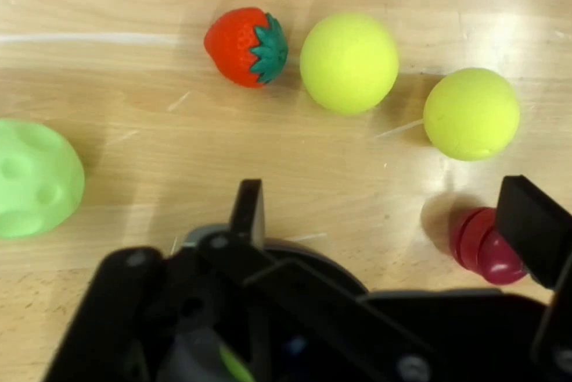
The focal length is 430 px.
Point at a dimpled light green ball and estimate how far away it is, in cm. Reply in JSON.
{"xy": [13, 178], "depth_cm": 20.4}
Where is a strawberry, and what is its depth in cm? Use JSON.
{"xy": [237, 46], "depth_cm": 22.9}
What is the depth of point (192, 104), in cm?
27.9
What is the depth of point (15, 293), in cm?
27.8
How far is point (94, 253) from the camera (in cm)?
28.2
